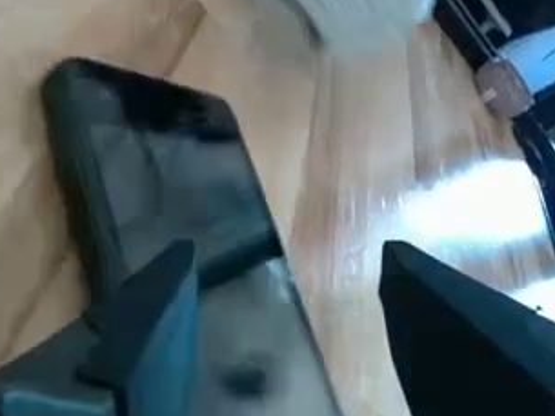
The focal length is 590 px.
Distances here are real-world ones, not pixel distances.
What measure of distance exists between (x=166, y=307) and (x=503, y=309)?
4.4cm

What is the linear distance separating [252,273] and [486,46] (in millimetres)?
546

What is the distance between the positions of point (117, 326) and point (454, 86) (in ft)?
1.56

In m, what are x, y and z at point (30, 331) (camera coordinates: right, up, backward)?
(-0.050, -0.025, -0.116)

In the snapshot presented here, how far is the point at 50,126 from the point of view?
0.14 meters

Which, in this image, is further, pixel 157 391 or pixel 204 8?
pixel 204 8

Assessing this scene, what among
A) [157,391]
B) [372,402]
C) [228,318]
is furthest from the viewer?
[372,402]

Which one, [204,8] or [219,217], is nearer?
[219,217]

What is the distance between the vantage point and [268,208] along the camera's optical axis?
19.8cm

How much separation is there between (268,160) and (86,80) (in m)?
0.08

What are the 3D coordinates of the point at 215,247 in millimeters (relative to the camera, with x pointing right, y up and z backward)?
(-17, -11, -162)

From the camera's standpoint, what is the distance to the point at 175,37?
0.20 meters

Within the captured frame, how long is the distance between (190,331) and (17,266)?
49 mm

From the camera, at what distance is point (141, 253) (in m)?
0.14

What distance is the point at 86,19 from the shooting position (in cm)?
16.7

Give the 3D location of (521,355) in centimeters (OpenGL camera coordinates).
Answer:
(2.7, -1.6, -6.7)

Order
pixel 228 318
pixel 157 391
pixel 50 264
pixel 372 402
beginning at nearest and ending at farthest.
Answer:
pixel 157 391, pixel 50 264, pixel 228 318, pixel 372 402

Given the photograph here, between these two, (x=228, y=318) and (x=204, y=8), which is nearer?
(x=228, y=318)

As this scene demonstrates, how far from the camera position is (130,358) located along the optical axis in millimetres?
63

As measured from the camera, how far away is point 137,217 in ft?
0.47

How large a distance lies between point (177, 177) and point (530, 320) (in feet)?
0.35

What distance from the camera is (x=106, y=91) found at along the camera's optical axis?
0.505 feet

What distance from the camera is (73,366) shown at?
0.201ft
